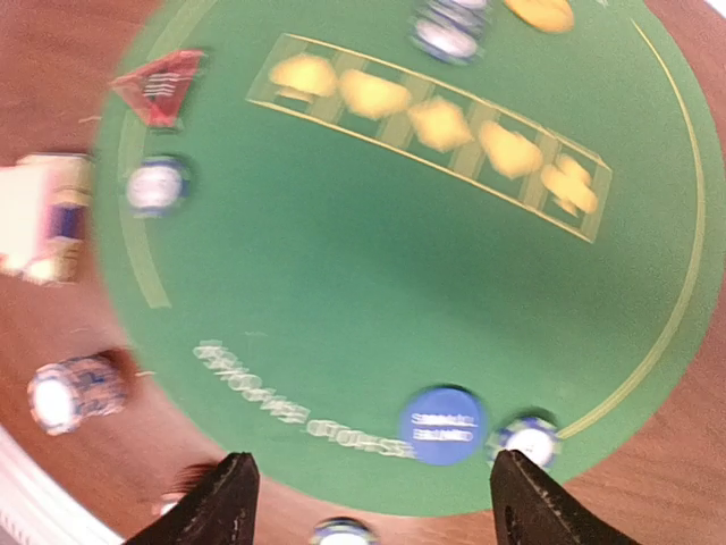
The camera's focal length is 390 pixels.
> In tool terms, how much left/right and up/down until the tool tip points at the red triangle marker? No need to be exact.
Left 148 millimetres, up 113 millimetres.
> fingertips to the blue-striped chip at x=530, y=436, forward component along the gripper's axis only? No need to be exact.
81 millimetres.
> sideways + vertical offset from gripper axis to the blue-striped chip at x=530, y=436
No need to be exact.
Right 94 millimetres, down 83 millimetres.
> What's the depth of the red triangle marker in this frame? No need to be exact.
215 millimetres.
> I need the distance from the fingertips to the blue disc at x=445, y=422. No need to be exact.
127 millimetres.
